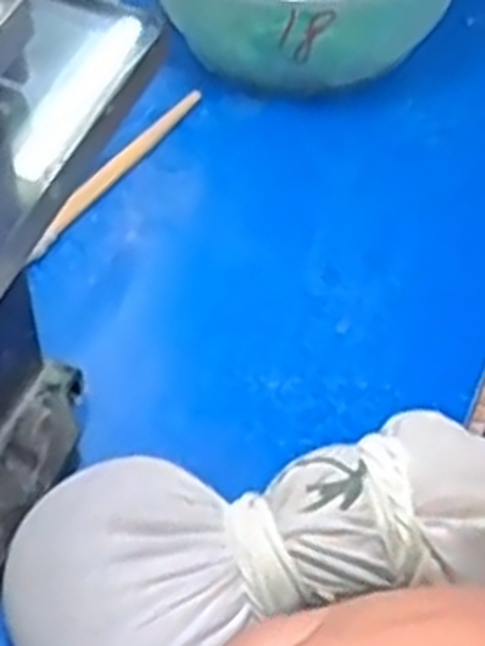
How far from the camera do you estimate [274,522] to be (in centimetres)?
26.0

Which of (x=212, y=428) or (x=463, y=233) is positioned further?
(x=463, y=233)

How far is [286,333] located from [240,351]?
15mm

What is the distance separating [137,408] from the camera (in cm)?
32.6

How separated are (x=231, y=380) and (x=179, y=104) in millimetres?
113

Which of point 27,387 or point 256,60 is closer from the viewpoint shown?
point 27,387

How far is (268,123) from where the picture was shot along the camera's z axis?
39.6 cm

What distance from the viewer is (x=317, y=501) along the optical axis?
0.854ft

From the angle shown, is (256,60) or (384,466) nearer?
(384,466)

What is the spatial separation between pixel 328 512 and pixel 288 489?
1.1cm

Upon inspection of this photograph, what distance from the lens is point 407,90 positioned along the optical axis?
1.324 ft

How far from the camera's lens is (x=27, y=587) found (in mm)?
252

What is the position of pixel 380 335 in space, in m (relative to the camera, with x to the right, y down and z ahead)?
(0.041, 0.004, 0.341)

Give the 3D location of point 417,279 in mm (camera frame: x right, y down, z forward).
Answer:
(54, -14, 357)

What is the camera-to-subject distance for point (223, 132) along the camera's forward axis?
392 millimetres

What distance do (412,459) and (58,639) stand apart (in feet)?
0.304

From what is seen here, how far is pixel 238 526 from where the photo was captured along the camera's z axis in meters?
0.262

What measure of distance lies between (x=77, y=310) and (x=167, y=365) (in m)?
0.035

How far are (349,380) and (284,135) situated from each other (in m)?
0.103

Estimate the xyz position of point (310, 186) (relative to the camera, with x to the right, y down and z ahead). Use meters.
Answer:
(0.022, -0.045, 0.379)

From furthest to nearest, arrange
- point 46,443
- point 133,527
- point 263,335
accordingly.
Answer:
point 263,335 > point 46,443 > point 133,527

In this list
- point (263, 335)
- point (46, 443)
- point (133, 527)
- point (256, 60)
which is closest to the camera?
point (133, 527)

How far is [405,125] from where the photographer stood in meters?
0.395
